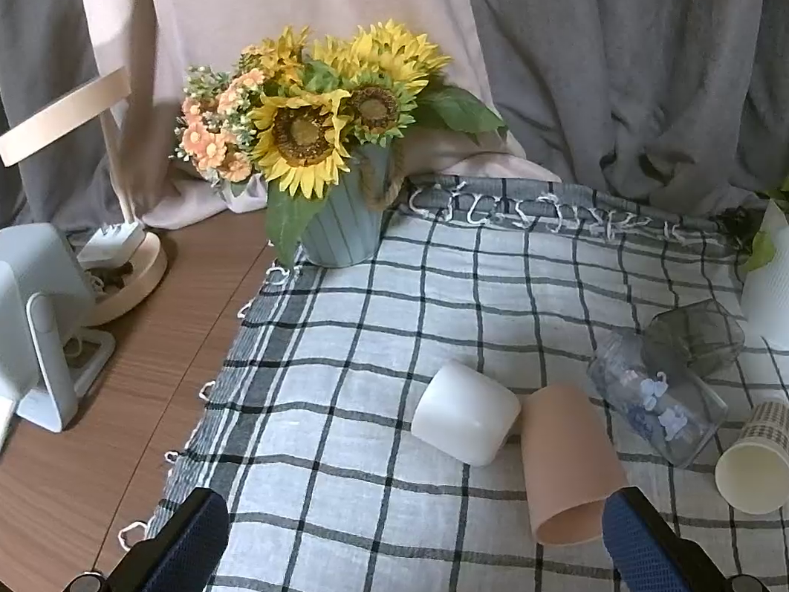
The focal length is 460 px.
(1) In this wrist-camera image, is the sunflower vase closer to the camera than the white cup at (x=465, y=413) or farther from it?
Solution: farther
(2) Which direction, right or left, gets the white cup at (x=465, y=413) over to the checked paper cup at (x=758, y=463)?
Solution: right
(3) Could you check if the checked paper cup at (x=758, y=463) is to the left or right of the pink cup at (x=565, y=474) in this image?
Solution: right
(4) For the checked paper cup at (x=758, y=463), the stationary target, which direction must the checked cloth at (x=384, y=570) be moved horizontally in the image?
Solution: right
